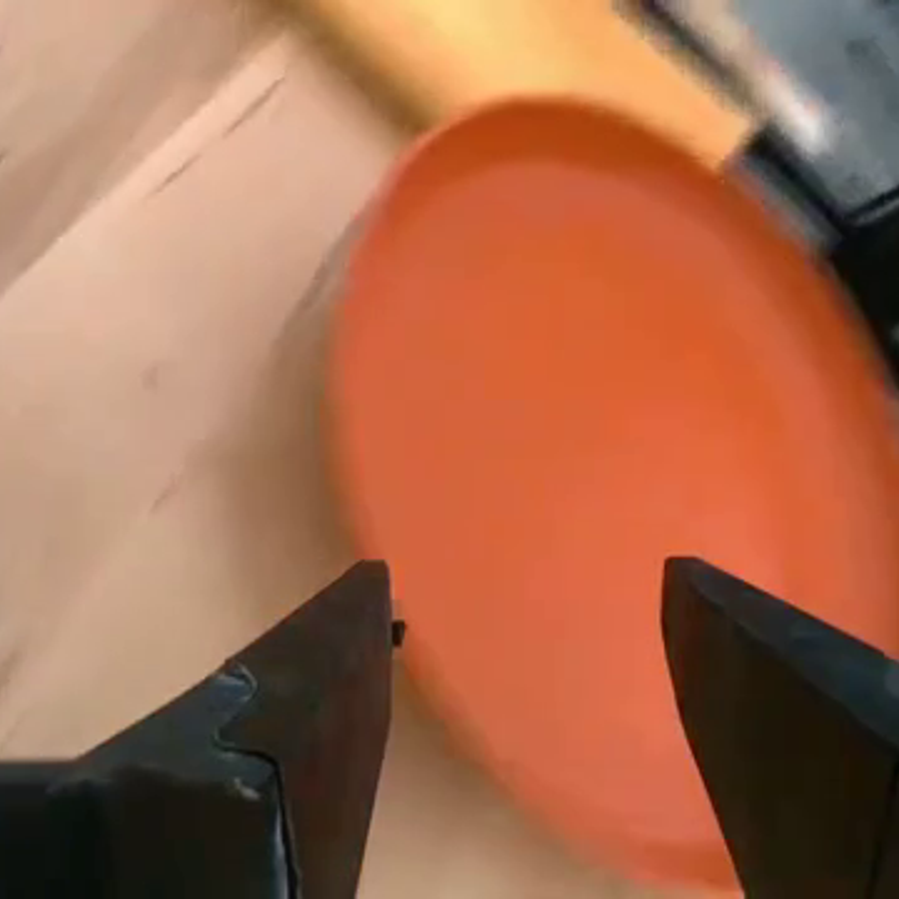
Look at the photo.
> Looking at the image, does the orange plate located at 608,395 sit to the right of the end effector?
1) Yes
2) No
1) Yes
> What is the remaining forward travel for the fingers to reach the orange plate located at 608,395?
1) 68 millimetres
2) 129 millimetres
2) 129 millimetres
